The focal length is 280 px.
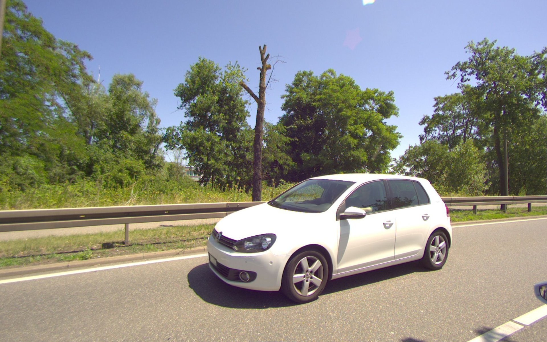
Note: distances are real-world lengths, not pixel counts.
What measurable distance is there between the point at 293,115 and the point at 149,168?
13204mm

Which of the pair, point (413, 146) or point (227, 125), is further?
point (413, 146)

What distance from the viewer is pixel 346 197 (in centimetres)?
554

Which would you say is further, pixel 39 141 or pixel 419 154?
pixel 419 154

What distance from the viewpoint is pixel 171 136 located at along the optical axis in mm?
18109

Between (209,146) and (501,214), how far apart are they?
15376 millimetres

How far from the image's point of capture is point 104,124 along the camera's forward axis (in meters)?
20.1

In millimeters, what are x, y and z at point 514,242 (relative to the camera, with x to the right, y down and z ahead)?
(5375, 1502, 6304)

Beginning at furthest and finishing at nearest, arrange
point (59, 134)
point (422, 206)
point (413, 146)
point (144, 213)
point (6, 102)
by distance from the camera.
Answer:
point (413, 146) > point (59, 134) > point (6, 102) > point (144, 213) > point (422, 206)

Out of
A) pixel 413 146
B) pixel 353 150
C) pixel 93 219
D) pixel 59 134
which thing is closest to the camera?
pixel 93 219

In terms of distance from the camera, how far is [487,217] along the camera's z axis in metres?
9.80

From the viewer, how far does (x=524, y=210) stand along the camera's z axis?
11411mm

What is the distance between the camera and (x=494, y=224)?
8.64m

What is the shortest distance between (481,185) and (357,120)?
33.7 feet

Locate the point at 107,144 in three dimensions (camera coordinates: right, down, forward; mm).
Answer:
(-12411, -2055, 20759)

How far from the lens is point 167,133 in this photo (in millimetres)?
18016

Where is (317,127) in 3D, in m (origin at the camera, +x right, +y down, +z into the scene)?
(3.78, -3.89, 25.10)

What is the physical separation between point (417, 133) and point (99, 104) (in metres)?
38.7

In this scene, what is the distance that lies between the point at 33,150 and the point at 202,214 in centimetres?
1895

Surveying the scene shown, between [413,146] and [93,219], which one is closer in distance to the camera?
[93,219]

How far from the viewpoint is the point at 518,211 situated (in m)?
11.2

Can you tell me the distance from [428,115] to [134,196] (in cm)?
4022

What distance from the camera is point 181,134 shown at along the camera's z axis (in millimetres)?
17389
